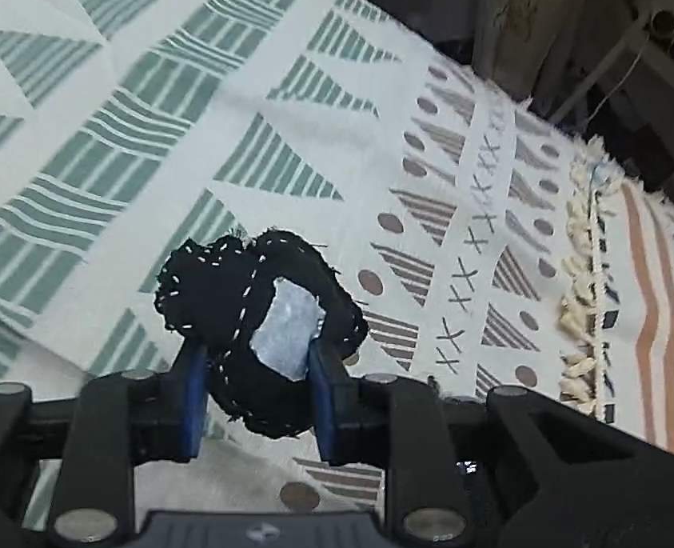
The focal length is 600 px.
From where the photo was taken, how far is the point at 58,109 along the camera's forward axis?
0.301 m

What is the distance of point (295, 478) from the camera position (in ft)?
0.828

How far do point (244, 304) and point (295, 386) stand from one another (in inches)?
0.92

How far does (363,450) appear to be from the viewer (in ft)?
0.345

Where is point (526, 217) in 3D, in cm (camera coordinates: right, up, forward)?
(14.2, 4.0, 42.9)

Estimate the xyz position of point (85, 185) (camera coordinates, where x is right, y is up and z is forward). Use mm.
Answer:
(-128, 44, 284)

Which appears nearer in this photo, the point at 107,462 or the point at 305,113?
the point at 107,462

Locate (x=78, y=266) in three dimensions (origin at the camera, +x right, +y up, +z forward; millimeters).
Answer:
(-114, 2, 248)

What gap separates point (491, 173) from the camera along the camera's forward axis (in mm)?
437

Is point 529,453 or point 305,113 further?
point 305,113

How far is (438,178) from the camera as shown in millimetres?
386

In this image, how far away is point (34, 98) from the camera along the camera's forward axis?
29.7 centimetres

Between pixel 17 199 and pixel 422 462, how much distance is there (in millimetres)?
257

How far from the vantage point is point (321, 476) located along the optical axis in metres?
0.258

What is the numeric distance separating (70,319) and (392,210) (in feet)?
0.663

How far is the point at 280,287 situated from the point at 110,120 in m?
0.219

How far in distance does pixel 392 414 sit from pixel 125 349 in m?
0.177

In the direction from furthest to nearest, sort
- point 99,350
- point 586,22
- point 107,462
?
1. point 586,22
2. point 99,350
3. point 107,462

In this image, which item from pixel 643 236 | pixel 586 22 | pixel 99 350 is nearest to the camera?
pixel 99 350

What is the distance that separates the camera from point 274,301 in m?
0.146

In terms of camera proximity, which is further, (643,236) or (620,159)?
(620,159)

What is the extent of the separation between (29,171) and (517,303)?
1.015 feet

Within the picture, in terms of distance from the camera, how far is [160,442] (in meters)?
0.097
